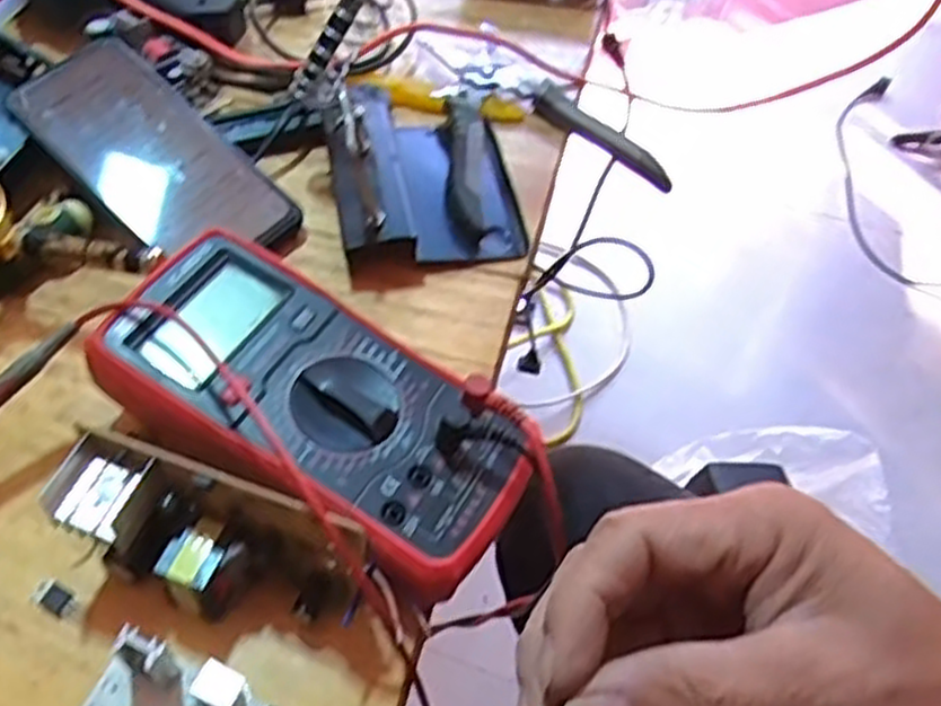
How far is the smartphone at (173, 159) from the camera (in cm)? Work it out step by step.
Opposite edges: (70, 55), (279, 250)
True size across the view ≈ 15.4 cm
Apparent size = √((279 - 70)² + (250 - 55)²) = 286 px
Focal length ≈ 860 px
Depth = focal length × true size / apparent size = 860 × 15.4 / 286 = 46.3 cm
